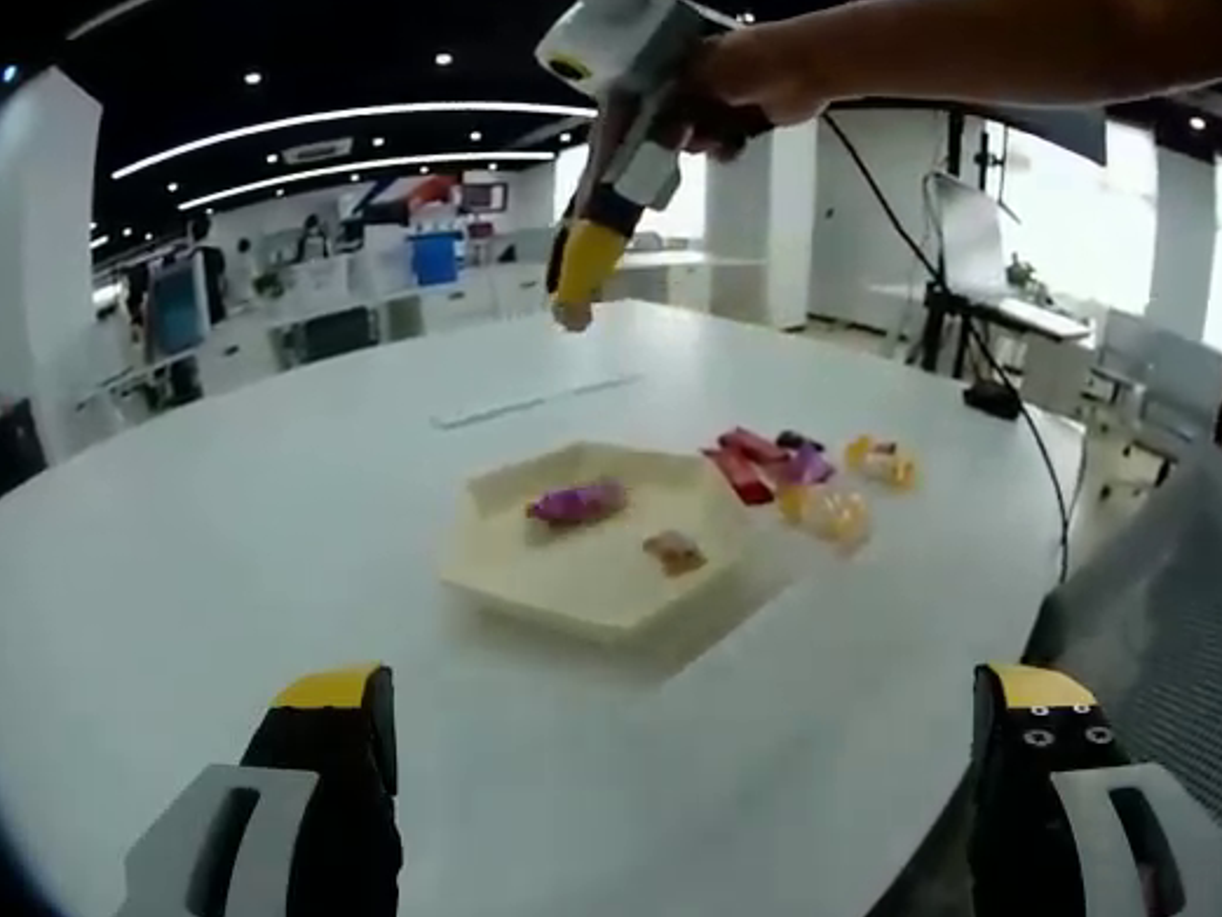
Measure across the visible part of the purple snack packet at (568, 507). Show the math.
True size ≈ 7.8 cm
Opposite edges: (528, 516), (625, 496)
Apparent size = sqrt((625 - 528)^2 + (516 - 496)^2) = 99 px
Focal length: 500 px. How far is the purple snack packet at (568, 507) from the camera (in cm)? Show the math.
Depth = focal length * true size / apparent size = 500 * 7.8 / 99 = 39.4 cm
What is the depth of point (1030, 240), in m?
3.10
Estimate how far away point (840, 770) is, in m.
0.19
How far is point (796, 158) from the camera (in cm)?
396.8
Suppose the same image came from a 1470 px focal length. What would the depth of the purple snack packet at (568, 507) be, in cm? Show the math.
Depth = focal length * true size / apparent size = 1470 * 7.8 / 99 = 115.8 cm
